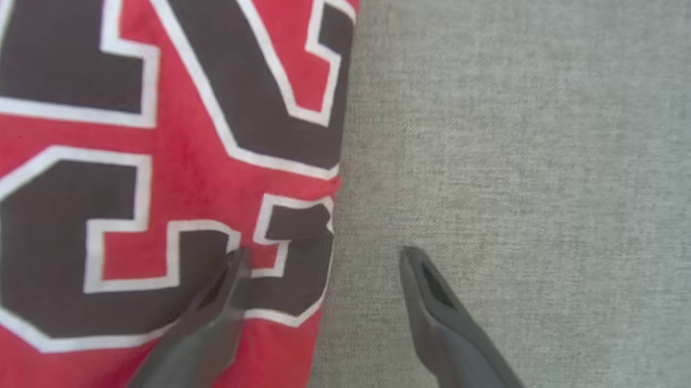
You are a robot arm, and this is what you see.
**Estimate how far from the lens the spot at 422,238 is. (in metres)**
0.113 metres

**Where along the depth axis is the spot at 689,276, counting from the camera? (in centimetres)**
11.5 centimetres

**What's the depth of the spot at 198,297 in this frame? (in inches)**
3.3 inches

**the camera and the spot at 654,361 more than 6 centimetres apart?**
yes

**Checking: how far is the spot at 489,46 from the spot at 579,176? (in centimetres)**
4.7 centimetres

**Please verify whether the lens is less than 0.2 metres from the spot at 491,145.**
yes

